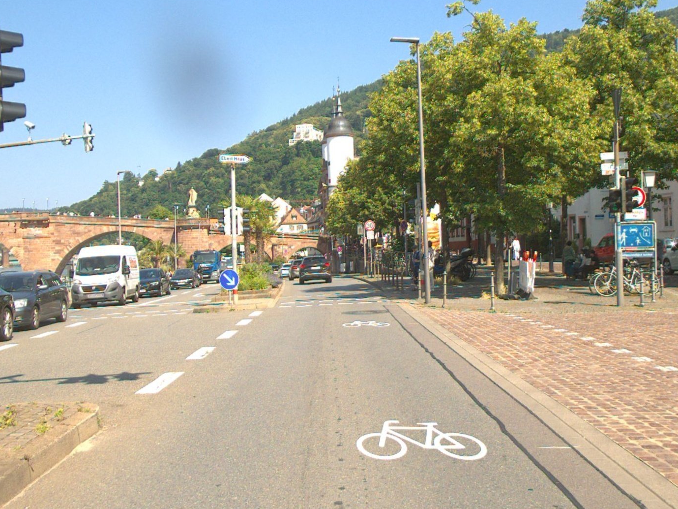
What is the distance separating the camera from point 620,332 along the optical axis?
13121 mm

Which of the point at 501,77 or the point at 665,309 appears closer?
the point at 665,309

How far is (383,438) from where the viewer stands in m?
6.48

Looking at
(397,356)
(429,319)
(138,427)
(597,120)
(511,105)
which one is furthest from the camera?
(597,120)

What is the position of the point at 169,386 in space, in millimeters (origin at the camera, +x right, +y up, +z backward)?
(-1984, -1468, -9323)

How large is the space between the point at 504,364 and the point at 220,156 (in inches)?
681

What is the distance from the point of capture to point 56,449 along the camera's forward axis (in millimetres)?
5636

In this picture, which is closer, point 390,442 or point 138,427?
point 390,442

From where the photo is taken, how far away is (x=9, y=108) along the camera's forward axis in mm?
6494

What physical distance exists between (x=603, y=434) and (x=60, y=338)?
14.0 metres

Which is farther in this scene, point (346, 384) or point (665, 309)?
point (665, 309)

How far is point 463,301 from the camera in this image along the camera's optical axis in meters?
23.0

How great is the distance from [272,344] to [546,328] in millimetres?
4987

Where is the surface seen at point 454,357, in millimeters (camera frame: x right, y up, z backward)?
(1632, -1384, -11216)

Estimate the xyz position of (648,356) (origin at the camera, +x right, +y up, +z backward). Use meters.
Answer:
(4.10, -1.28, -10.53)

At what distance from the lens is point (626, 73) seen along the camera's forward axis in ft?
90.8

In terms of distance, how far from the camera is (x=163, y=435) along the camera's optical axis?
6634mm

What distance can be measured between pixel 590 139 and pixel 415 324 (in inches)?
334

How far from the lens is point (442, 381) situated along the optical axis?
9.24m

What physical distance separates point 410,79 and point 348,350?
65.4 feet

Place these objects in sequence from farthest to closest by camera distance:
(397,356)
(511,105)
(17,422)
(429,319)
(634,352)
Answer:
(511,105) → (429,319) → (397,356) → (634,352) → (17,422)

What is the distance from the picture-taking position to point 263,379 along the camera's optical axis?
32.0ft

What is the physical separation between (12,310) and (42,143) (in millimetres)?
9729
